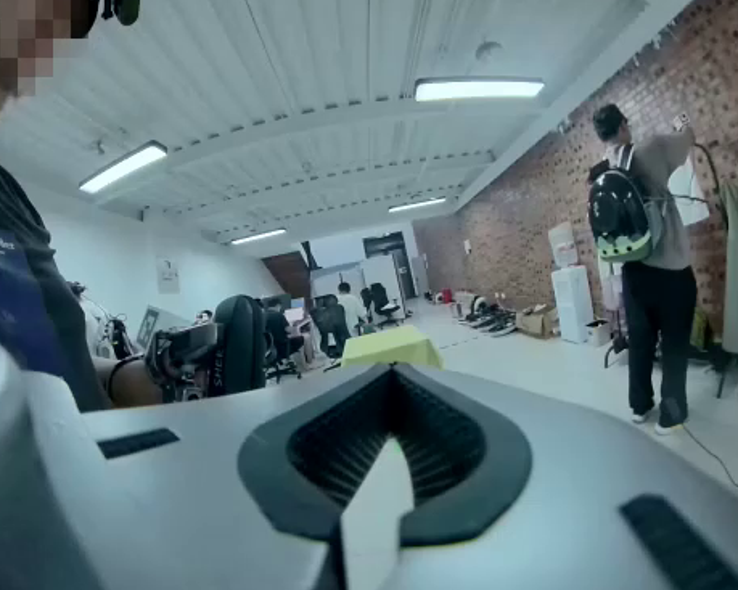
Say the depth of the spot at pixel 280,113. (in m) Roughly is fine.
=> 1.9 m
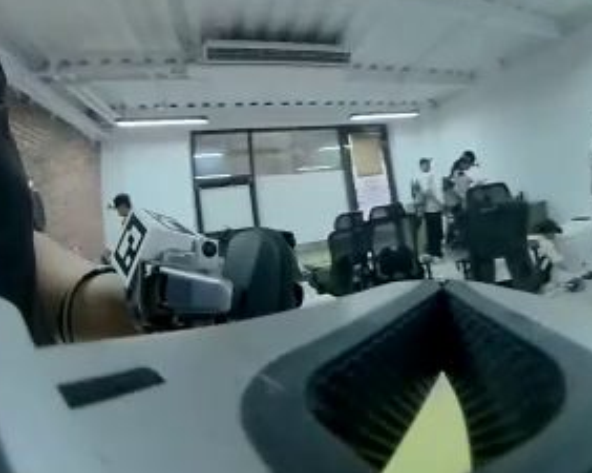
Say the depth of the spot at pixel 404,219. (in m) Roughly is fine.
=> 2.9 m
